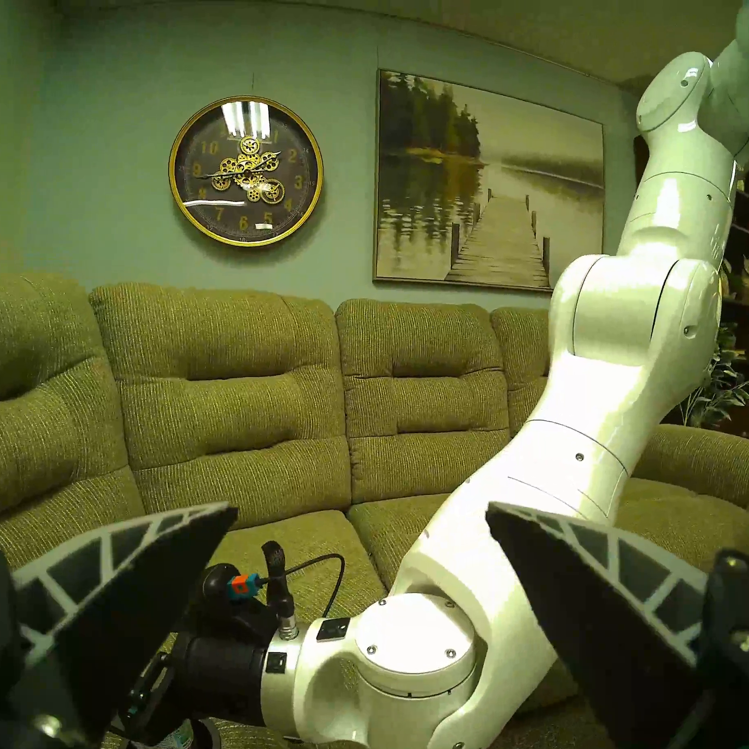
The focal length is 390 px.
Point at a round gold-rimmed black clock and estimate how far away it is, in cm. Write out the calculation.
Position in the image: (243, 158)
Opposite edges: (169, 171), (322, 171)
Apparent size = 322 - 169 = 153 px
Physical size: about 59.1 cm
Distance from the camera = focal length * physical size / apparent size = 390 * 59.1 / 153 = 150.6 cm
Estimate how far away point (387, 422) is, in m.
1.298
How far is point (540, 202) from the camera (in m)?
1.758
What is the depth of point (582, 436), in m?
0.272
